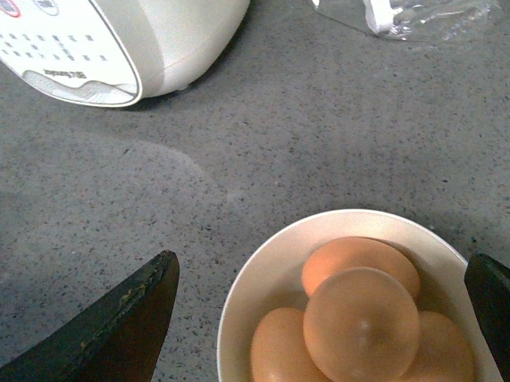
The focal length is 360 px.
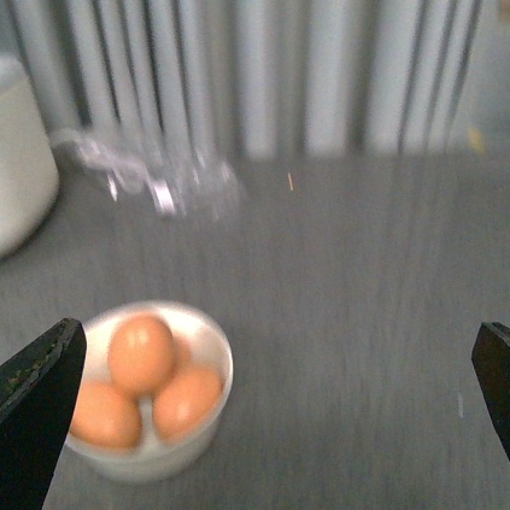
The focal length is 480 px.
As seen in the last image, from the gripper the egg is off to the left.
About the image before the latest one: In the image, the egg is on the right.
